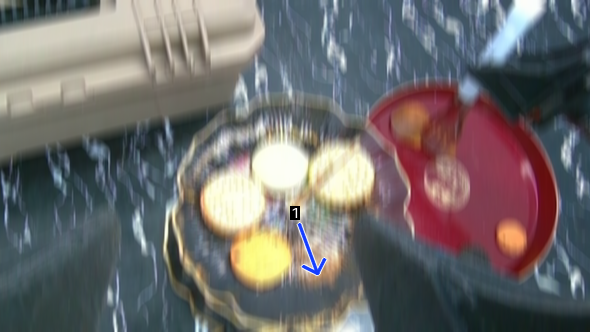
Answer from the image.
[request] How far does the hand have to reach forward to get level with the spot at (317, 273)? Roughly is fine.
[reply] 0.04 meters
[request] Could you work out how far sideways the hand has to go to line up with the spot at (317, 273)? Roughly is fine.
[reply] right: 0.06 meters
